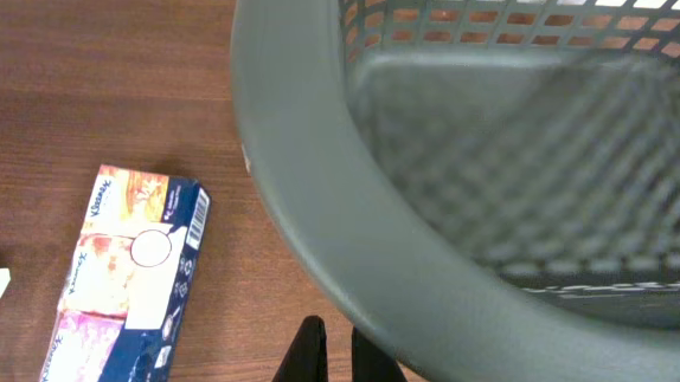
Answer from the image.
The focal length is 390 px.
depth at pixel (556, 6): 0.33m
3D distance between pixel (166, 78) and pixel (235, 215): 0.16m
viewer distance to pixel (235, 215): 0.35m
